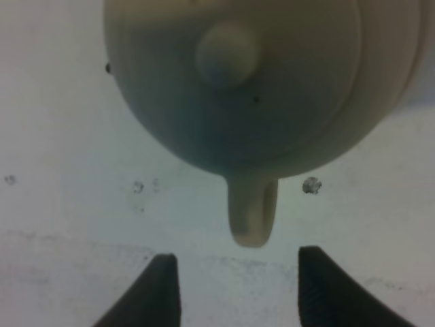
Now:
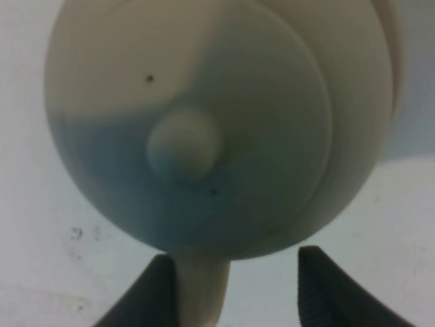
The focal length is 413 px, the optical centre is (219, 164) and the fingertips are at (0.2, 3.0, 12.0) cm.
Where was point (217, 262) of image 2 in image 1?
[258, 177]
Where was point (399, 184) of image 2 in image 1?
out of view
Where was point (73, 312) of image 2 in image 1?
[139, 262]
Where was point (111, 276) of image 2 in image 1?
[170, 226]
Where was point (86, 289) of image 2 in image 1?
[150, 240]
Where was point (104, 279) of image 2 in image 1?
[165, 229]
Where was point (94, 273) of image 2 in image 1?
[155, 224]
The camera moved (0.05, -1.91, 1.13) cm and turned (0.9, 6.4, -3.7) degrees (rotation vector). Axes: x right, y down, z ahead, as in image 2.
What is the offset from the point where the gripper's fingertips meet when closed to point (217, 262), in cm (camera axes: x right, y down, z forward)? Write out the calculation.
Same point in image 1: (258, 177)
Lens distortion: small
Corrected for the turn = (258, 177) rotated by (-0.9, -6.4, 3.7) degrees = (211, 184)
Shift in y = 184 − 262 = -78 px
Pixels from centre = 184 − 164 = 20 px
Depth = (focal length × move down − pixels from centre × move ahead) ÷ shift = (413 × (-1.91) − 20 × 1.13) ÷ (-78) = (-788.83 − 22.6) ÷ (-78) = -811.43 ÷ (-78) = 10.4 cm
Right of the camera = (x − centre x) × depth ÷ focal length = (217 − 219) × 10.4 ÷ 413 = -0.1 cm
Down from the camera = (y − centre y) × depth ÷ focal length = (262 − 164) × 10.4 ÷ 413 = 2.5 cm
Offset = (right, down, depth) − fingertips = (-0.1, 2.5, 10.4) − (0.2, 3.0, 12.0) = (-0.3, -0.5, -1.6) cm
Would the fingertips close on that exact spot? maybe
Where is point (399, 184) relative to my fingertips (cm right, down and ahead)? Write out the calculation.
Same point in image 1: out of view, so can't triangulate
Depth by eye ≈ 15.3 cm
Right of the camera = (x − centre x) × depth ÷ focal length = (399 − 219) × 15.3 ÷ 413 = 6.7 cm
Down from the camera = (y − centre y) × depth ÷ focal length = (184 − 164) × 15.3 ÷ 413 = 0.7 cm
Offset = (right, down, depth) − fingertips = (6.7, 0.7, 15.3) − (0.2, 3.0, 12.0) = (6.5, -2.3, 3.3) cm
Would the fingertips close on that exact spot? no
